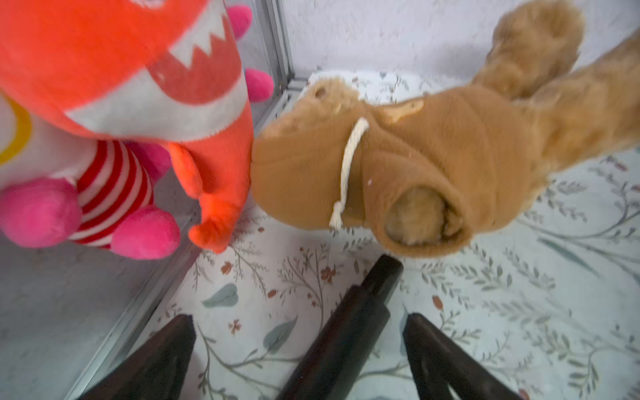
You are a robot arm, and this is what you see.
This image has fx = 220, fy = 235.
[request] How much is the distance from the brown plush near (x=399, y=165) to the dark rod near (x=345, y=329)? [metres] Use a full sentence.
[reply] The real-world distance between the brown plush near (x=399, y=165) and the dark rod near (x=345, y=329) is approximately 0.094 m.
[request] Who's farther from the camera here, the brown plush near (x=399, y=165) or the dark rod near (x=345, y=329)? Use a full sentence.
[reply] Of the brown plush near (x=399, y=165) and the dark rod near (x=345, y=329), the camera is farther from the dark rod.
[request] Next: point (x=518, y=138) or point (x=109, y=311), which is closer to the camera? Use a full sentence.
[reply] Of point (x=518, y=138) and point (x=109, y=311), nearest the camera position is point (x=518, y=138).
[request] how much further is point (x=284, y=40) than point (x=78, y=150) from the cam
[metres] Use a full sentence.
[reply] In this image, point (x=284, y=40) is behind point (x=78, y=150) by roughly 0.277 m.
